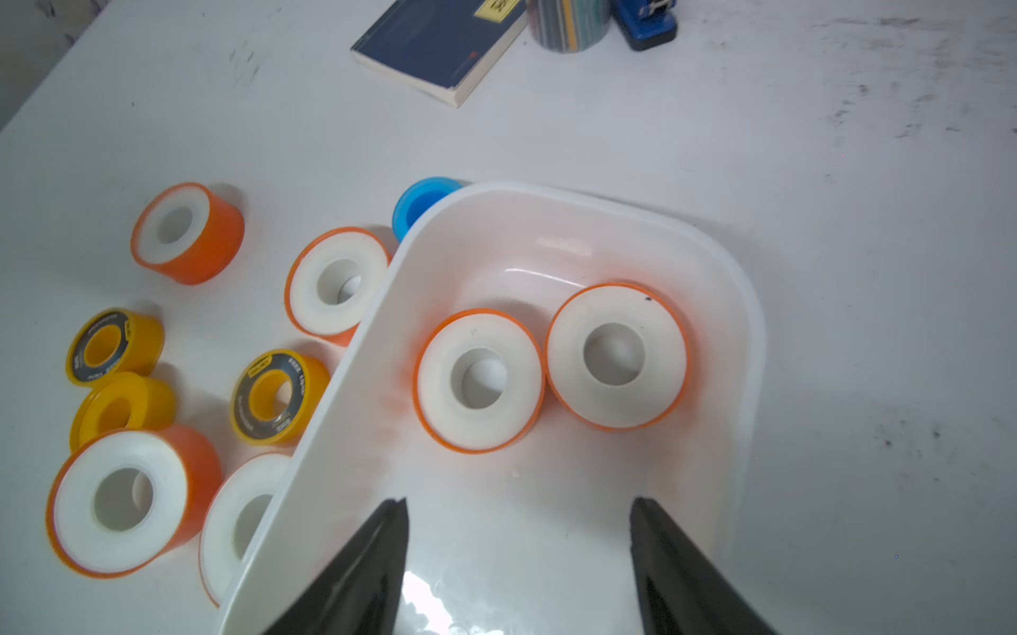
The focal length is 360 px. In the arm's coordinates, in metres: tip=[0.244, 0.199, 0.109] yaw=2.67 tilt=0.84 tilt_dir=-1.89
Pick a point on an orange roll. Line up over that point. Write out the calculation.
Orange roll: at (435, 385)
Where the gripper would land: (545, 492)
Gap right in the picture ≈ -0.055 m
Gap up in the picture ≈ 0.048 m
Picture right, in the arm's axes = (cos(yaw), sin(yaw)) = (cos(2.67), sin(2.67)) = (-0.891, 0.454)
Picture up, in the arm's axes = (-sin(yaw), cos(yaw)) = (-0.454, -0.891)
Move = gap right * picture right + gap up * picture up = -0.055 * (-0.891, 0.454) + 0.048 * (-0.454, -0.891) = (0.027, -0.068) m
New position = tip + move = (0.244, 0.199) + (0.027, -0.068) = (0.271, 0.131) m
Length of the move = sqrt(0.027^2 + (-0.068)^2) = 0.073 m
Lined up already (within 0.02 m)? 0.073 >= 0.02, so no
